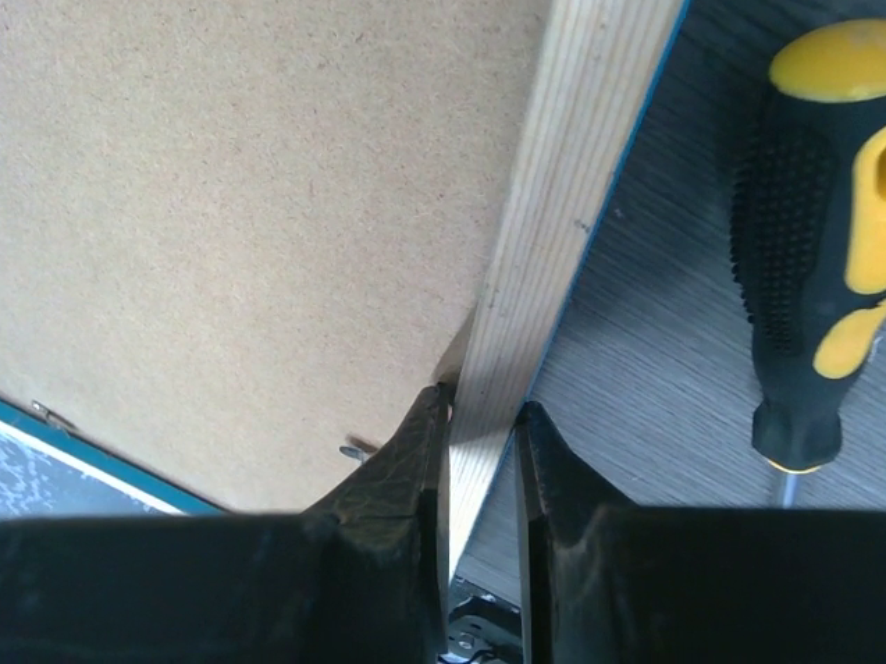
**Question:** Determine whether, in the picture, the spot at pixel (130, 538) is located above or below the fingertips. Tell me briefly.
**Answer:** In the picture, the spot at pixel (130, 538) is below the fingertips.

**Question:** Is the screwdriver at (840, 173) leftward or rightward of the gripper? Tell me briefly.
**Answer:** In this image, the screwdriver at (840, 173) sits on the gripper's right.

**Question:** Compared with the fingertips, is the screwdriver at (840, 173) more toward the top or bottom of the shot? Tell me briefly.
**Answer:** The screwdriver at (840, 173) is nearer the top of the shot than the fingertips.

